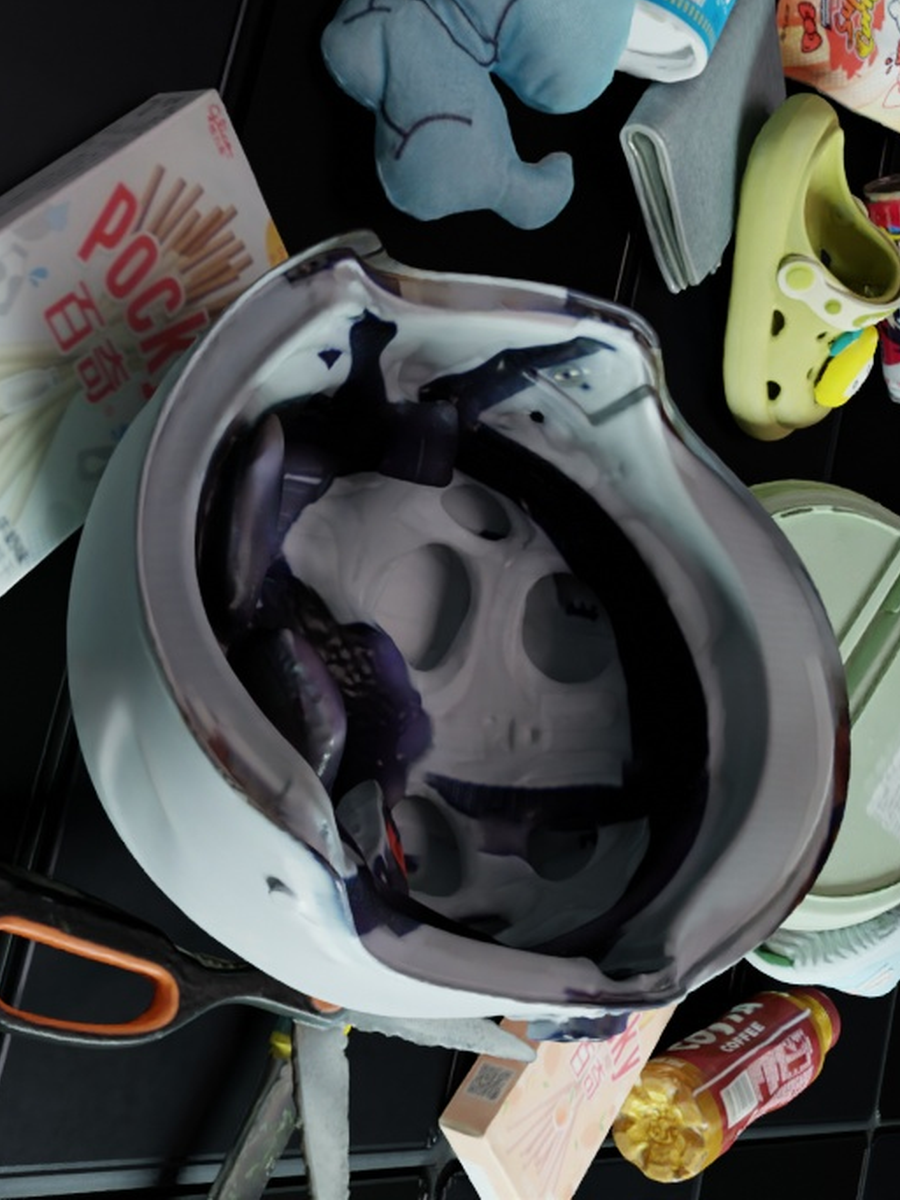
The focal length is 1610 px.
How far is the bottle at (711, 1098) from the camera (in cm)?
85.2
